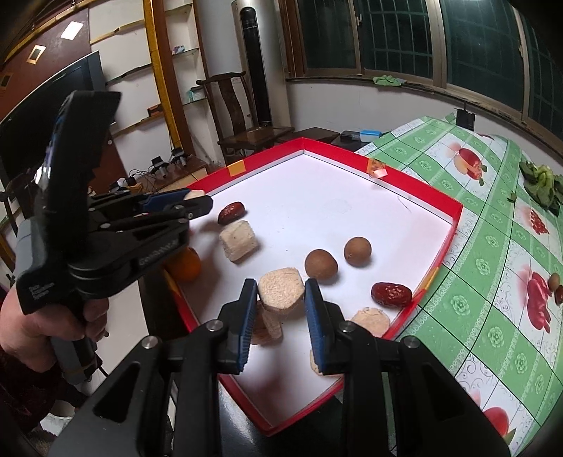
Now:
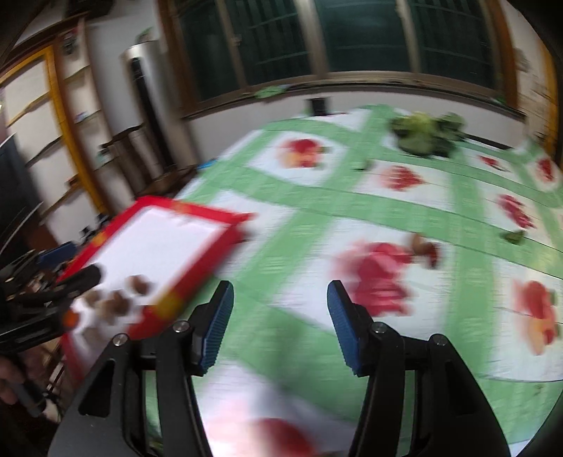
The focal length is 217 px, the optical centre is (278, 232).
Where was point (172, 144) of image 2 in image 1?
[271, 101]
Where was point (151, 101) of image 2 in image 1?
[258, 53]
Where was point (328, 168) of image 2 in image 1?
[486, 186]
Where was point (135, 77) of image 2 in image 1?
[244, 26]
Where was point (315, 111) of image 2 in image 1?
[463, 123]
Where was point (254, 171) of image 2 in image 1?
[432, 162]
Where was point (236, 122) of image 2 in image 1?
[343, 99]
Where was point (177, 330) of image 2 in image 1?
on the gripper
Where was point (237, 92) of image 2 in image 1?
[349, 71]
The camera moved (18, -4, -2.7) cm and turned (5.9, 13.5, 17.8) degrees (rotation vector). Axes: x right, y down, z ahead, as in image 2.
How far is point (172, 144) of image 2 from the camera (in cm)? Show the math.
Same point in image 1: (271, 101)
Lens distortion: too large to triangulate
Estimated depth ≈ 156.7 cm
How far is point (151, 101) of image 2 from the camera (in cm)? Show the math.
Same point in image 1: (258, 53)
Lens distortion: too large to triangulate
Estimated depth ≈ 126.3 cm
